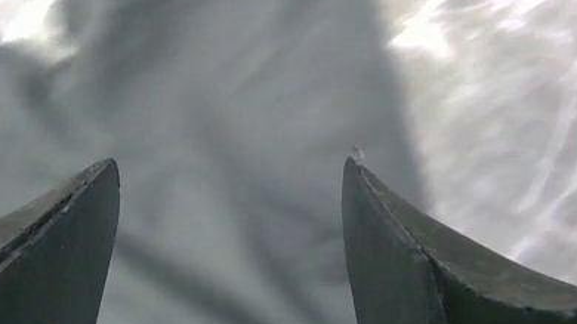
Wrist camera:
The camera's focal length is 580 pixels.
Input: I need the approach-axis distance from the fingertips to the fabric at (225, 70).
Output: 0.091 meters.
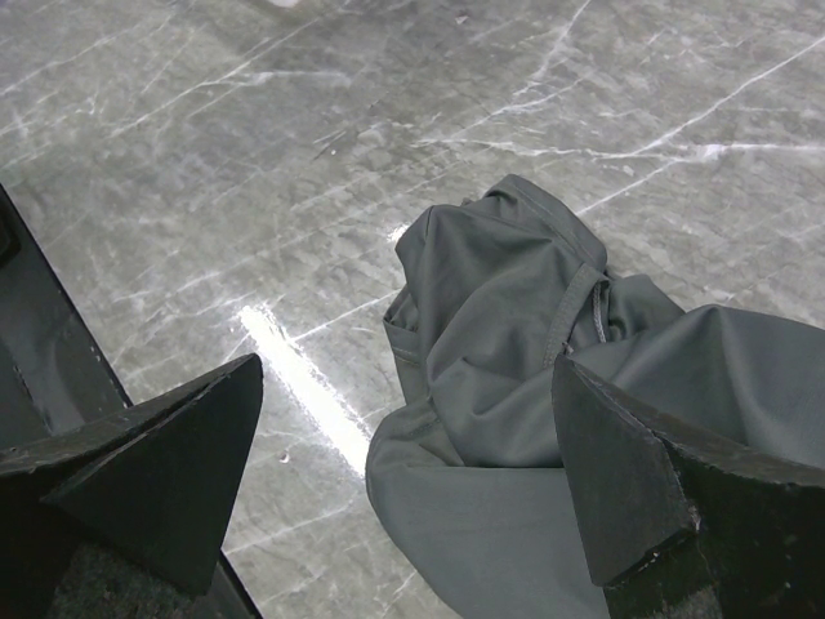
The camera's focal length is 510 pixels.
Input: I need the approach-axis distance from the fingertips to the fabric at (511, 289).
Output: 0.131 meters.
